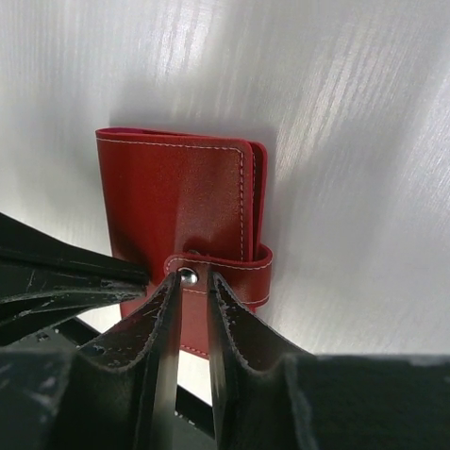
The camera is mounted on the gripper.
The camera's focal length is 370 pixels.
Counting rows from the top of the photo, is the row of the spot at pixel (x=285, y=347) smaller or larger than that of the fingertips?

larger

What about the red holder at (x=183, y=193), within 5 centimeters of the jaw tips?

yes

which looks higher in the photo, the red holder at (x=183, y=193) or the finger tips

the red holder at (x=183, y=193)

